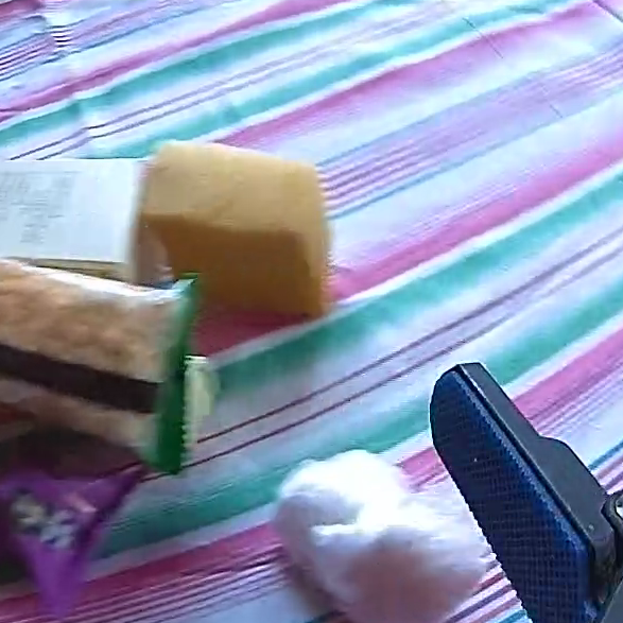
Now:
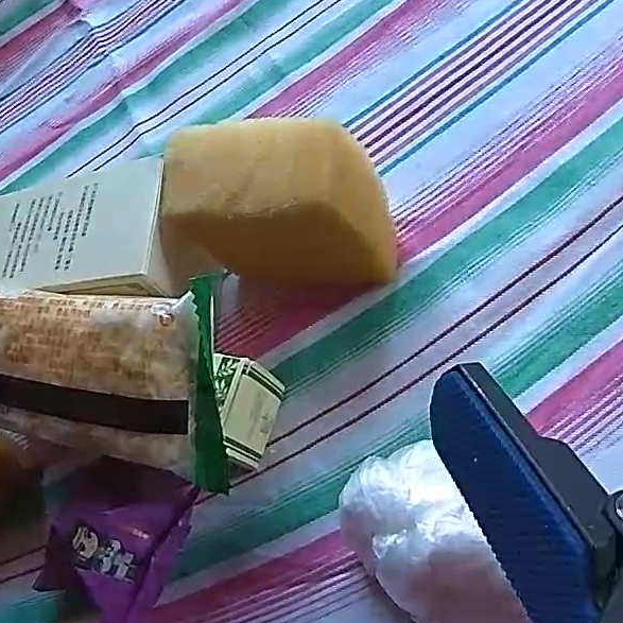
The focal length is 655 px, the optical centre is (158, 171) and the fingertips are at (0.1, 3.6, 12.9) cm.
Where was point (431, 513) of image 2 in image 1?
[366, 510]
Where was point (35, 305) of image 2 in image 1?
[11, 271]
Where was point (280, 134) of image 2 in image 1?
[266, 164]
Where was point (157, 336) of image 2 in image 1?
[143, 320]
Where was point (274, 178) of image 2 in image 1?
[258, 201]
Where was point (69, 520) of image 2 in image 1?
[10, 486]
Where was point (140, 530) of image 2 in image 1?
[85, 502]
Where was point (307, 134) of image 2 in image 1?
[291, 169]
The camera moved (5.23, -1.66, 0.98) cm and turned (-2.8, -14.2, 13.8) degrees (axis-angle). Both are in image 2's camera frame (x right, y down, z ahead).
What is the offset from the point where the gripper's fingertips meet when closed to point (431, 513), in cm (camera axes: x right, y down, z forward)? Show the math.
In image 1: (366, 510)
Lens distortion: large, but it has little effect on this depth
Without the rotation = (366, 510) rotated by (2.8, 14.2, -13.8) degrees = (640, 427)
Disparity in x = 640 - 431 = 209 px
Pixels from centre = 640 - 158 = 482 px
Depth = (focal length × move right - pixels from centre × move ahead) / disparity = (655 × 5.23 - 482 × 0.98) / 209 = (3425.65 - 472.36) / 209 = 2953.29 / 209 = 14.1 cm
Right of the camera ≈ 7.1 cm
Down from the camera ≈ 8.8 cm
From the fingertips = (right, down, depth) - fingertips = (7.1, 8.8, 14.1) - (0.1, 3.6, 12.9) = (7.0, 5.2, 1.2) cm
Would closing now pinch that exact spot? no
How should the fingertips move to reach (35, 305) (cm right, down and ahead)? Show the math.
In image 1: (11, 271)
Lens distortion: small
Without the rotation = (11, 271) rotated by (2.8, 14.2, -13.8) degrees = (198, 249)
Disparity in x = 198 - 35 = 163 px
Pixels from centre = 198 - 158 = 40 px
Depth = (focal length × move right - pixels from centre × move ahead) / disparity = (655 × 5.23 - 40 × 0.98) / 163 = (3425.65 - 39.2) / 163 = 3386.45 / 163 = 20.8 cm
Right of the camera ≈ -4.0 cm
Down from the camera ≈ 4.4 cm
From the fingertips = (right, down, depth) - fingertips = (-4.0, 4.4, 20.8) - (0.1, 3.6, 12.9) = (-4.1, 0.8, 7.9) cm
Would closing now pinch that exact spot? no
